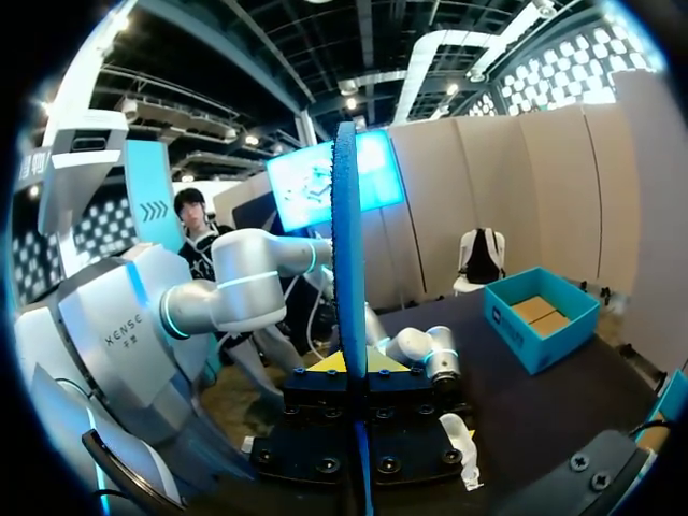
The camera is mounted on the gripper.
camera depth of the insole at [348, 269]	0.074 m.
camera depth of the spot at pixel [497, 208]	1.896 m.
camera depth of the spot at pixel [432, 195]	1.955 m.
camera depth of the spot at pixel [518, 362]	0.519 m.
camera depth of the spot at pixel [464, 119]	1.645 m.
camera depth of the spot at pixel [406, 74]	3.257 m.
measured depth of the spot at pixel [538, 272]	0.726 m.
